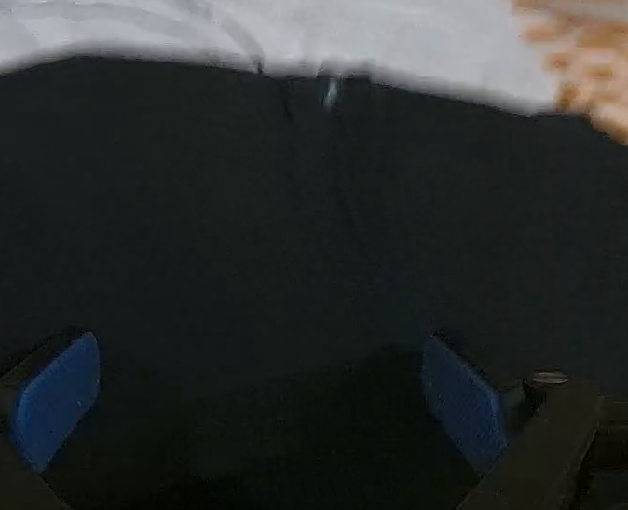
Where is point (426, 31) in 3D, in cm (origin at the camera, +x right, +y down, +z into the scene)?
(5.9, -11.3, 34.1)

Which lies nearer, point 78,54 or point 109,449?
point 109,449

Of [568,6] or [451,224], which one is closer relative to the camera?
[451,224]

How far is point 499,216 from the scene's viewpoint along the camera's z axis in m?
0.225

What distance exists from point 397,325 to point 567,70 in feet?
0.730

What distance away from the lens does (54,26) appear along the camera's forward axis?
0.915ft

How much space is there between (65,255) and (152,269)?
0.025 m

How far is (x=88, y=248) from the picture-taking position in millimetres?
187

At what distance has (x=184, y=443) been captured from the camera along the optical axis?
0.159m

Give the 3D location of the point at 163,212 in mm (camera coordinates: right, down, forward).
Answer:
(-44, -12, 199)

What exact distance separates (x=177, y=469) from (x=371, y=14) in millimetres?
262

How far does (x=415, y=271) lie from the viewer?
208 mm

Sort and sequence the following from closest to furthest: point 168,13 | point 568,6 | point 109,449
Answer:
point 109,449
point 168,13
point 568,6

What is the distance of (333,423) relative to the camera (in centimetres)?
17.1

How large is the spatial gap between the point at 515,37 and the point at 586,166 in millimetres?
144

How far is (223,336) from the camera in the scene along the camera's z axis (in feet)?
0.593

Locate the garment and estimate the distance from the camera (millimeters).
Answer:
[234,232], 201 millimeters

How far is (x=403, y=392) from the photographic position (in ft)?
0.592
